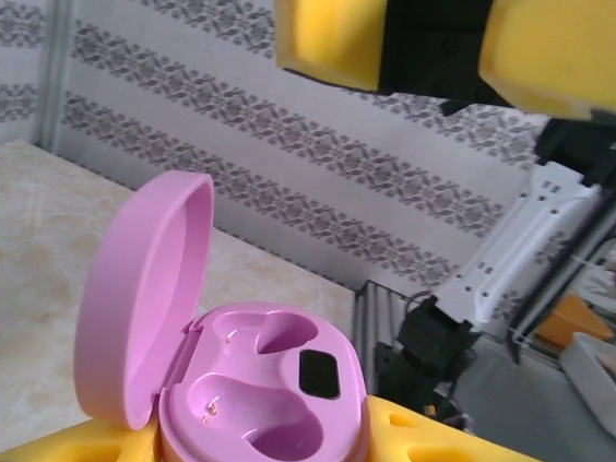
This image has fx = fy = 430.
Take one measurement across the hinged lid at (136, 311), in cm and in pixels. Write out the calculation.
True span ~ 4.7 cm
Opposite edges: (104, 419), (178, 172)
Apparent span = sqrt((178 - 104)**2 + (419 - 172)**2) = 258 px
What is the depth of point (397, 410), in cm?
8.3
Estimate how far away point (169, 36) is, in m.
0.764
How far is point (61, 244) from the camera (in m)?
0.599
